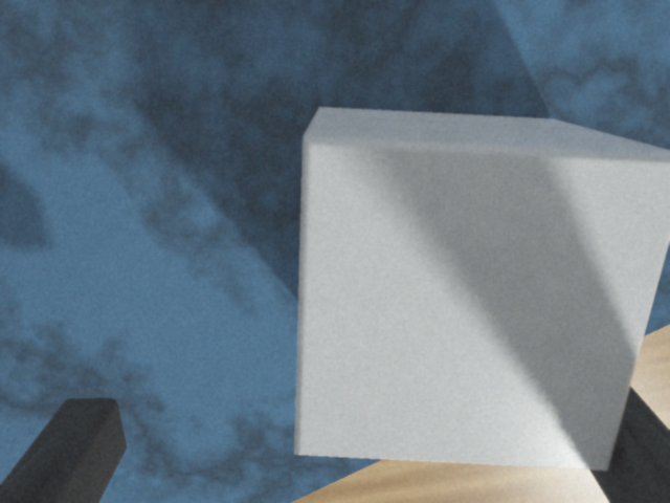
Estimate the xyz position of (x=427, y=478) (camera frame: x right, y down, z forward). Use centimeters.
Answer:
(2.5, 6.1, 14.4)

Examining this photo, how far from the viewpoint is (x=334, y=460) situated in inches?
5.59

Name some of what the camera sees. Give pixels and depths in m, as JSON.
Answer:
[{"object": "cube", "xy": [472, 286], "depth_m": 0.072}]

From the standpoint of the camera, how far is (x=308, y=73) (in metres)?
0.11

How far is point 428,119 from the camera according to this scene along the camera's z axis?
96 millimetres

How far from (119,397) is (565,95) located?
12.6 centimetres

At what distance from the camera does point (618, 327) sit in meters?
0.07

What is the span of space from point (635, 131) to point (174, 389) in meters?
0.12

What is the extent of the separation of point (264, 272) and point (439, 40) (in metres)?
0.06

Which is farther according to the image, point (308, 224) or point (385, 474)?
point (385, 474)

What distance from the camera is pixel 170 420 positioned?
139mm

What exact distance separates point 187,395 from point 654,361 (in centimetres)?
11.6

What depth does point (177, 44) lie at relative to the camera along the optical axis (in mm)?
108

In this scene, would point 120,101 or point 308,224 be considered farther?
point 120,101

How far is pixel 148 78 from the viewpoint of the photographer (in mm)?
111

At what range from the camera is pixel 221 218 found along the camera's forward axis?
0.395ft

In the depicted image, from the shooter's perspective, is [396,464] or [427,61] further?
[396,464]

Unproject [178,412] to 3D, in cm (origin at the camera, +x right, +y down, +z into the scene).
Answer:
(-4.0, 4.1, 13.8)
